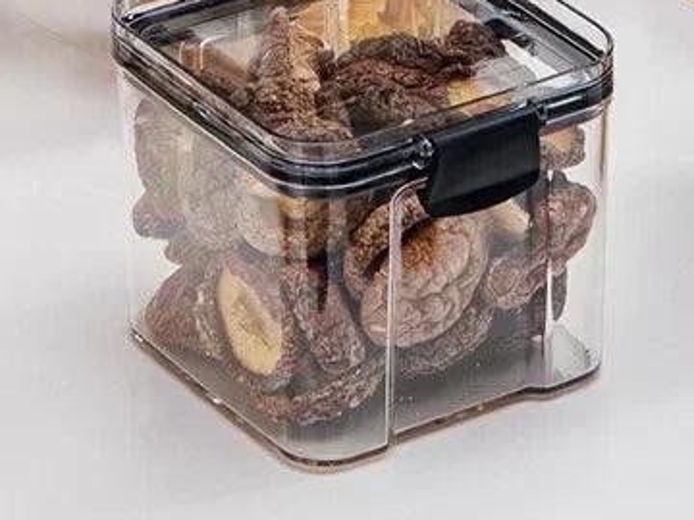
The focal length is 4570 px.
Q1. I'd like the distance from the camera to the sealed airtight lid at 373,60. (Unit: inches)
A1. About 46.8in.

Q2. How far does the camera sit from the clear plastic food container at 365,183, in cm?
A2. Depth: 114.2cm.

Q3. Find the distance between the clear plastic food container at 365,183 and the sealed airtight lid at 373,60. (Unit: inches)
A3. Roughly 2.1in in a straight line.

